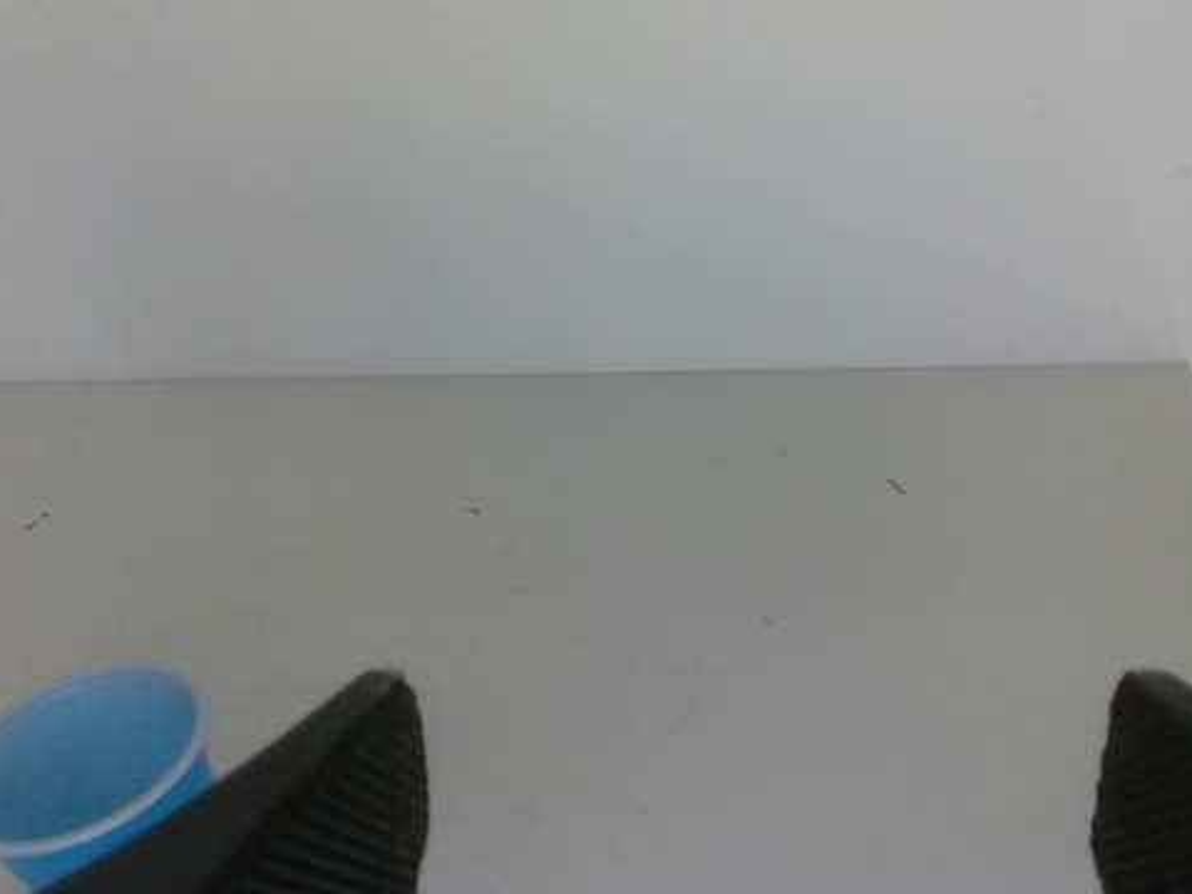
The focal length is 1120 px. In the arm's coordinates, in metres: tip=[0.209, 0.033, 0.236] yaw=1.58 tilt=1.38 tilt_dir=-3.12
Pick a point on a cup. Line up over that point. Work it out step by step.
Cup: at (80, 766)
Where the gripper would land: below the picture
Gap right in the picture ≈ -0.220 m
Gap up in the picture ≈ 0.172 m
Picture right, in the arm's axes = (cos(yaw), sin(yaw)) = (cos(1.58), sin(1.58)) = (-0.009, 1.000)
Picture up, in the arm's axes = (-sin(yaw), cos(yaw)) = (-1.000, -0.009)
Move = gap right * picture right + gap up * picture up = -0.220 * (-0.009, 1.000) + 0.172 * (-1.000, -0.009) = (-0.170, -0.222) m
Target = tip + move = (0.209, 0.033) + (-0.170, -0.222) = (0.039, -0.189) m
Length of the move = sqrt((-0.170)^2 + (-0.222)^2) = 0.280 m
Already lined up (within 0.02 m)? 0.280 >= 0.02, so no
